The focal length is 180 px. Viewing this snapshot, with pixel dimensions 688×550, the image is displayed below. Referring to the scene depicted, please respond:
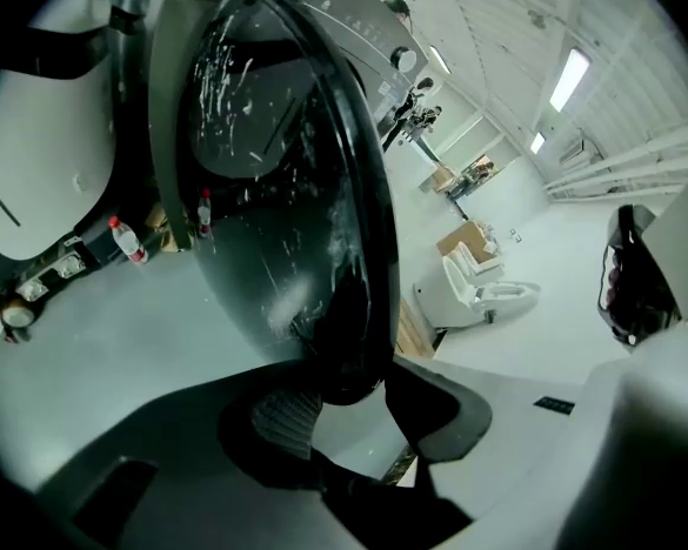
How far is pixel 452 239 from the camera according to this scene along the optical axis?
2.22 meters

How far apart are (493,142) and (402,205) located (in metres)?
4.04

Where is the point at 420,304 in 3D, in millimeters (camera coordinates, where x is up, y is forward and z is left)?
(-288, 1588, -722)

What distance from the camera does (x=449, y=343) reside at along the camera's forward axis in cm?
132.3

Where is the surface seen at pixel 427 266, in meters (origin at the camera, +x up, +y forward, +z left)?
(0.103, 2.006, -1.003)

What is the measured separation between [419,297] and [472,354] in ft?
2.26

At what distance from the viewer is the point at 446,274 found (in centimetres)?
136.1

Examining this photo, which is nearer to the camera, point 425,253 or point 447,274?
point 447,274

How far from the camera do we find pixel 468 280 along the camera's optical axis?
5.557 feet

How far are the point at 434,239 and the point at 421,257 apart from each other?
2.422ft

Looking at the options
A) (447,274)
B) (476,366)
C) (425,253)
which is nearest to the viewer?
(476,366)

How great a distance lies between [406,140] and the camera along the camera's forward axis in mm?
2372

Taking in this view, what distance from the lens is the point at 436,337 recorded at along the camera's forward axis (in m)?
1.52

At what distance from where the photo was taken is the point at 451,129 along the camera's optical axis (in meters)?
3.65

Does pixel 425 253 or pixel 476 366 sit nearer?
pixel 476 366

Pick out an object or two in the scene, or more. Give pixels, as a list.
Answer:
- door (279,182)

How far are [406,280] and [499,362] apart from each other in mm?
1040

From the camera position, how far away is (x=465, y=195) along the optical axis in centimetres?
398.2
